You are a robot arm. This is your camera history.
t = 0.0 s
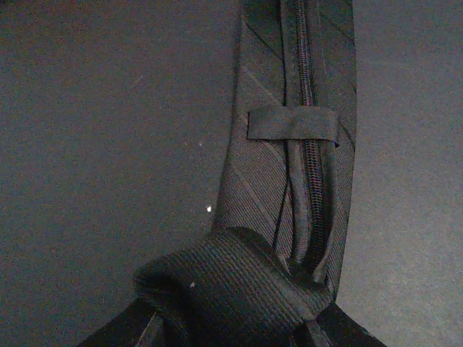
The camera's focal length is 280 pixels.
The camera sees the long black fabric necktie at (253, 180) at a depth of 12.2 centimeters.
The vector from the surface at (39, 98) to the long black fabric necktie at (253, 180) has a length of 12.9 centimeters.
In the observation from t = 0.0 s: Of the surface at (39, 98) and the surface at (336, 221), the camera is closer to the surface at (336, 221).
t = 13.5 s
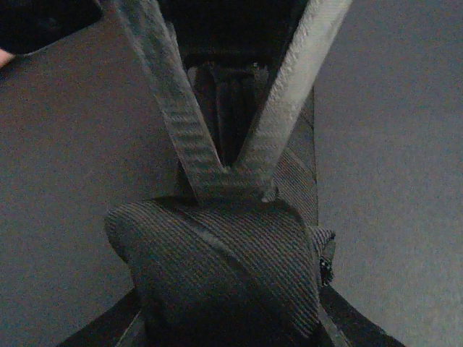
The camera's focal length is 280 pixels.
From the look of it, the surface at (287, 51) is 7.0 centimeters from the camera.
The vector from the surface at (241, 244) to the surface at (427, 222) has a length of 8.4 centimeters.
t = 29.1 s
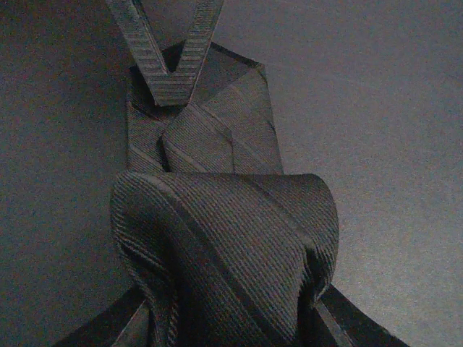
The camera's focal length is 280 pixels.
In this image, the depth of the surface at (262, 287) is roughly 6.7 centimeters.
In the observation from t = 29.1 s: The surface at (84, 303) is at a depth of 10.1 centimeters.
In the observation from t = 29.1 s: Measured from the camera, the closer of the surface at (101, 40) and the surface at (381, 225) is the surface at (381, 225).
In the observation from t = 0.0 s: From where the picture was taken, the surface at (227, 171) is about 12.7 centimeters away.
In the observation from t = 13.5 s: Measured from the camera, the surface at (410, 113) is 13.6 centimeters away.
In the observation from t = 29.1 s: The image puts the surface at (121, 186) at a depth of 7.6 centimeters.
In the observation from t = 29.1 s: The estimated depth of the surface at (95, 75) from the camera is 15.8 centimeters.
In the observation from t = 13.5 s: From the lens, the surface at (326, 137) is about 13.5 centimeters away.
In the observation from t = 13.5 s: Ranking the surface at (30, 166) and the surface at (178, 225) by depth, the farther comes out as the surface at (30, 166).
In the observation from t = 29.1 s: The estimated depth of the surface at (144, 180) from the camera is 7.4 centimeters.
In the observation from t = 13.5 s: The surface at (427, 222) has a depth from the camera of 10.6 centimeters.
